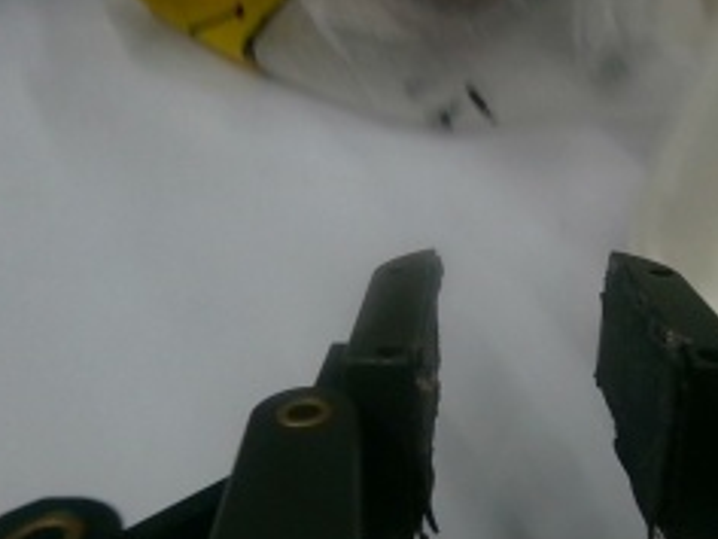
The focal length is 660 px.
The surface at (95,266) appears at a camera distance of 19 centimeters.
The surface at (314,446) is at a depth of 7 centimeters.
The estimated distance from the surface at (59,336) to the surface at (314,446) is 13 centimeters.
